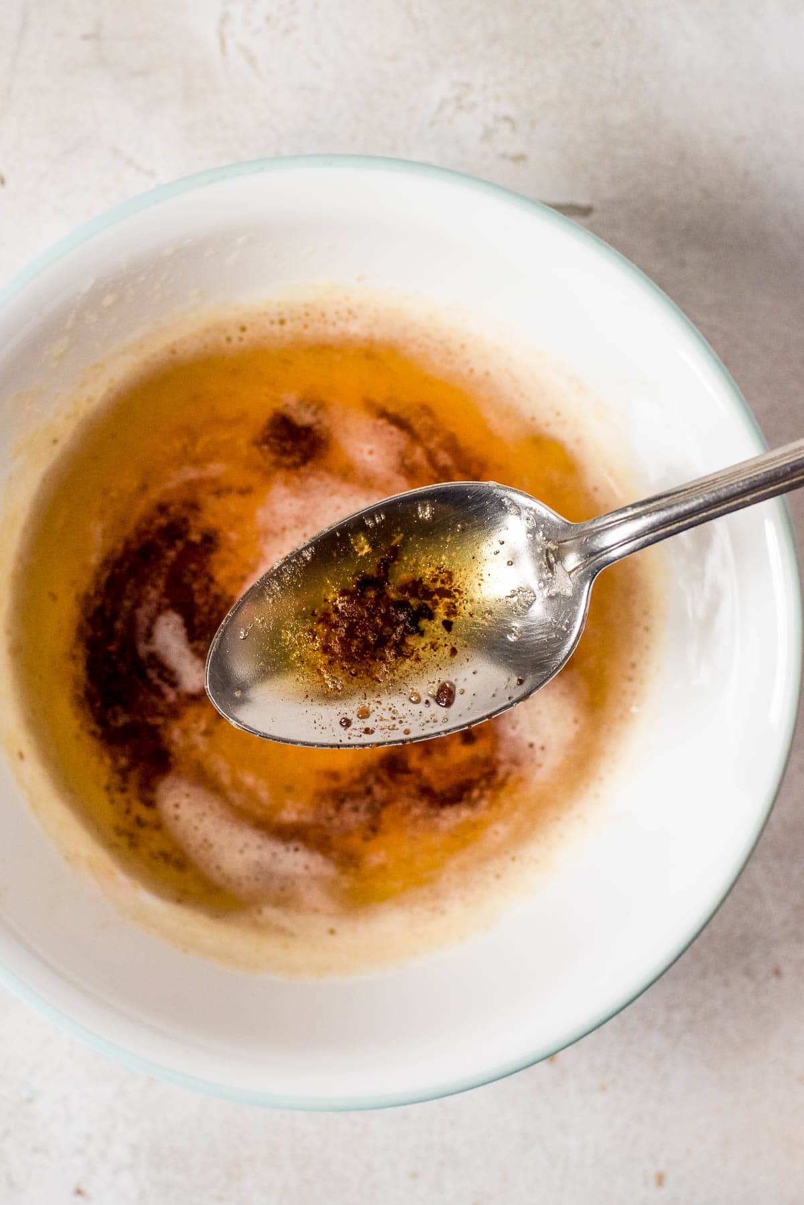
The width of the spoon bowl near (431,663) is four centimetres.
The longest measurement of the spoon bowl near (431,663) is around six centimetres.
